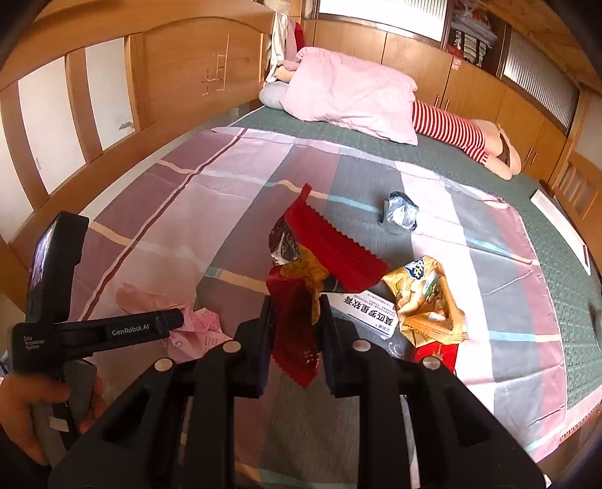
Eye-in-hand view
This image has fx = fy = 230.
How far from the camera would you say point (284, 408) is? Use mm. Depth: 176 mm.
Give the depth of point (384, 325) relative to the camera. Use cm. Looks like 22.3 cm.
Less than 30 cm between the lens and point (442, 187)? no
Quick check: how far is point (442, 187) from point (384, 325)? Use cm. About 43.8 cm.
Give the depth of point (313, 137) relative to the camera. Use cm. I'd estimate 59.7 cm.
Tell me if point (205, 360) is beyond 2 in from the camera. yes
